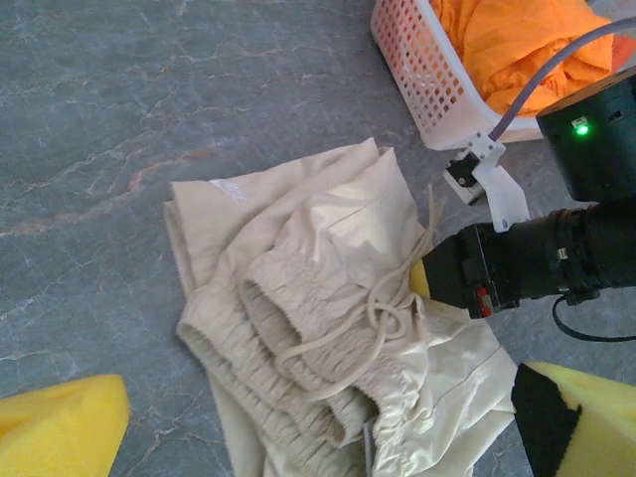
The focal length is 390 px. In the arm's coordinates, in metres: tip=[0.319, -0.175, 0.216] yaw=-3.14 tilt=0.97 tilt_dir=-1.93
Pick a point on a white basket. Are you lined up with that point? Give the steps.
White basket: at (449, 111)
Where the gripper would land if lowered vertically: (185, 405)
Error right in the image ≈ 0.214 m
Error up in the image ≈ 0.276 m
Image right, in the arm's axes = (cos(yaw), sin(yaw)) = (cos(-3.14), sin(-3.14)) = (-1.000, -0.002)
Image up, in the arm's axes = (-sin(yaw), cos(yaw)) = (0.002, -1.000)
Move = error right * image right + error up * image up = 0.214 * (-1.000, -0.002) + 0.276 * (0.002, -1.000) = (-0.213, -0.276) m
Target = tip + move = (0.319, -0.175) + (-0.213, -0.276) = (0.106, -0.451) m
Length of the move = sqrt((-0.213)^2 + (-0.276)^2) = 0.349 m
Lined up (within 0.02 m)? 0.349 >= 0.02, so no
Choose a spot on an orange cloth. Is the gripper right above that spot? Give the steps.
Orange cloth: at (502, 39)
Where the gripper would land if lowered vertically: (185, 405)
Error right in the image ≈ 0.248 m
Error up in the image ≈ 0.340 m
Image right, in the arm's axes = (cos(yaw), sin(yaw)) = (cos(-3.14), sin(-3.14)) = (-1.000, -0.002)
Image up, in the arm's axes = (-sin(yaw), cos(yaw)) = (0.002, -1.000)
Move = error right * image right + error up * image up = 0.248 * (-1.000, -0.002) + 0.340 * (0.002, -1.000) = (-0.247, -0.340) m
Target = tip + move = (0.319, -0.175) + (-0.247, -0.340) = (0.072, -0.515) m
Length of the move = sqrt((-0.247)^2 + (-0.340)^2) = 0.420 m
Lined up (within 0.02 m)? 0.420 >= 0.02, so no
